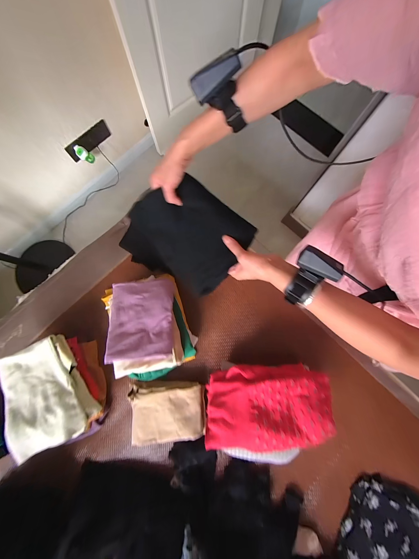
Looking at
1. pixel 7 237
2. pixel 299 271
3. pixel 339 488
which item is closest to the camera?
pixel 299 271

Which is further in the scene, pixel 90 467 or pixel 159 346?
pixel 90 467

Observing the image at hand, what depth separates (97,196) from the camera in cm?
122.6

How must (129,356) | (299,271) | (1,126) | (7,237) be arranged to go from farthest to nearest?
(7,237) > (1,126) > (129,356) > (299,271)

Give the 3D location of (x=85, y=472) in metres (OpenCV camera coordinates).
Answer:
(-0.388, 0.604, 0.617)

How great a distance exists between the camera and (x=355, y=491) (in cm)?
52.2

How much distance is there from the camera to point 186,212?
0.42m

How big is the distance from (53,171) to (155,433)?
1.24 metres

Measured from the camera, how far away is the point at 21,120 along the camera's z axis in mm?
807

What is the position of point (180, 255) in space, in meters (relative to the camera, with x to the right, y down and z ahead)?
(-0.064, -0.054, 0.436)

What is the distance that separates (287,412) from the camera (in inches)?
18.57

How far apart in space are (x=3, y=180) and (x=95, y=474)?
1221 mm

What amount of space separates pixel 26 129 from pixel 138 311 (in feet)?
3.19

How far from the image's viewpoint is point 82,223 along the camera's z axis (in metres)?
1.23

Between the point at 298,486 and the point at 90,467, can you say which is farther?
the point at 90,467

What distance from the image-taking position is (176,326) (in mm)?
540

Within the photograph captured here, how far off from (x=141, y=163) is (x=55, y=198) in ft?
1.80

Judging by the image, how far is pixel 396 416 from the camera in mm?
634

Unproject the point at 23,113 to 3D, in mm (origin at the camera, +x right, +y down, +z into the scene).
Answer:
(-755, -674, 801)

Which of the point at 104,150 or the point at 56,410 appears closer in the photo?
the point at 56,410

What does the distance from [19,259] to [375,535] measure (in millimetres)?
1654

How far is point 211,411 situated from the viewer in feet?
1.58

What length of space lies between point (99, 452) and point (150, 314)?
441 mm
